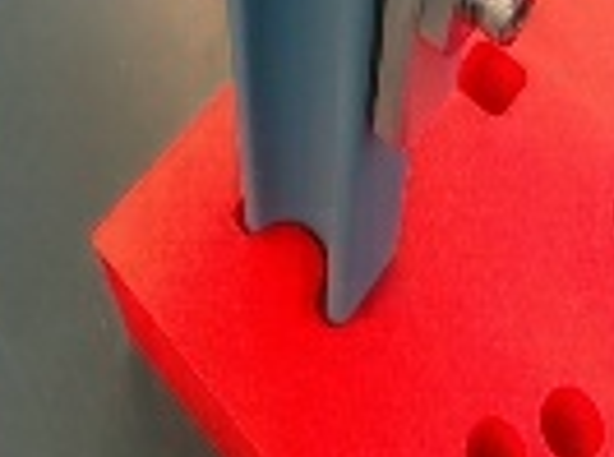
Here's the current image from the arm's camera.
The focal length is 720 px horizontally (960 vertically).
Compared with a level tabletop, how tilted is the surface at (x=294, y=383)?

1 deg

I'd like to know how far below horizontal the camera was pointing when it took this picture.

61 deg

